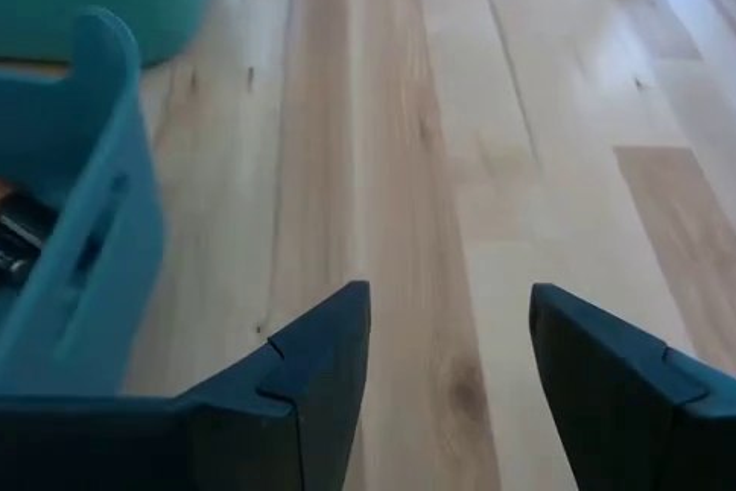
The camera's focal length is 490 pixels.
| end effector to the teal plastic bin near (43, 131) axial (cm) | 8 |
| lateral correction for the teal plastic bin near (43, 131) | left |
